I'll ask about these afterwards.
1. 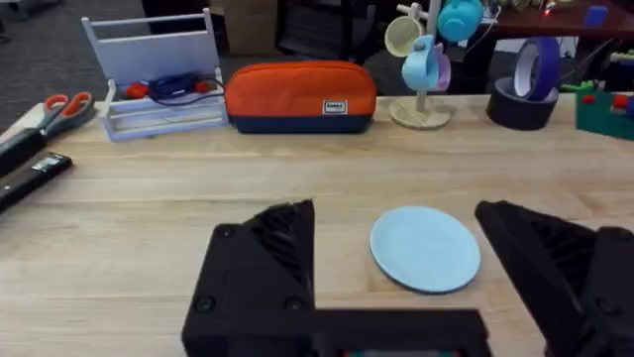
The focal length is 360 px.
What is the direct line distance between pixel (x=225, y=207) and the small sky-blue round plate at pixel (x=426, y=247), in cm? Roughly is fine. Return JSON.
{"value_cm": 24}
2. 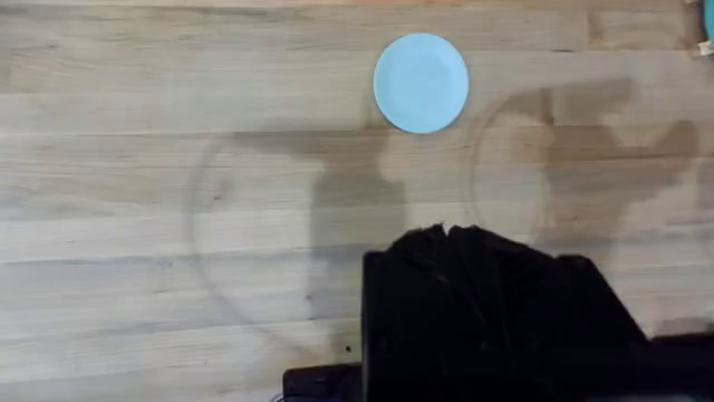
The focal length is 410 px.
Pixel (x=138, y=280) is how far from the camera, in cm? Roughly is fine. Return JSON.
{"value_cm": 47}
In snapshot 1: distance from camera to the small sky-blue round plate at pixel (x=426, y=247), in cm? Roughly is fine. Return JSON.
{"value_cm": 39}
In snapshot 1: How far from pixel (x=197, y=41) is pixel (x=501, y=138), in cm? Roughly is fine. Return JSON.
{"value_cm": 51}
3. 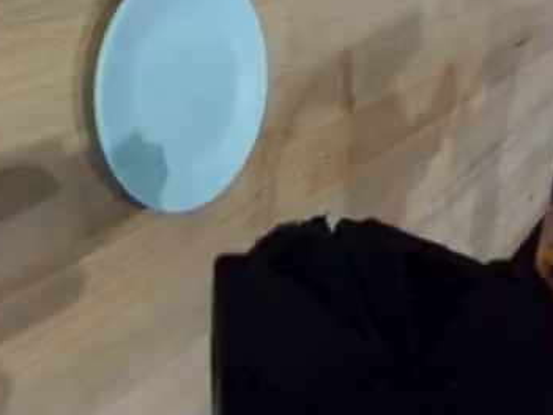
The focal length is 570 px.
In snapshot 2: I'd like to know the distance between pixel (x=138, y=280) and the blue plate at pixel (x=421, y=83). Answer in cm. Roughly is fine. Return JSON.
{"value_cm": 40}
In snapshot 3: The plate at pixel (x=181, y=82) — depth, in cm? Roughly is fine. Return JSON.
{"value_cm": 26}
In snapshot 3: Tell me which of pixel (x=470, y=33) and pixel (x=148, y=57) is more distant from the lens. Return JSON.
{"value": "pixel (x=470, y=33)"}
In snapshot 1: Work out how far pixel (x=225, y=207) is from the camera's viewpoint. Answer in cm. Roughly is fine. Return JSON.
{"value_cm": 45}
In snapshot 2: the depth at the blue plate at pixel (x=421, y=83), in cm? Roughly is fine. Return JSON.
{"value_cm": 48}
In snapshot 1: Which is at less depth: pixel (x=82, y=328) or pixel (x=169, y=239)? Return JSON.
{"value": "pixel (x=82, y=328)"}
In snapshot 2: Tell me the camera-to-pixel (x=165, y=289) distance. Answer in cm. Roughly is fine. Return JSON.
{"value_cm": 47}
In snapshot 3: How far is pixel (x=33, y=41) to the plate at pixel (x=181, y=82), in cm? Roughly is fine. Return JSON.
{"value_cm": 8}
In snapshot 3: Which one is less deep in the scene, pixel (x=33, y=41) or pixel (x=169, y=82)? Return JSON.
{"value": "pixel (x=33, y=41)"}
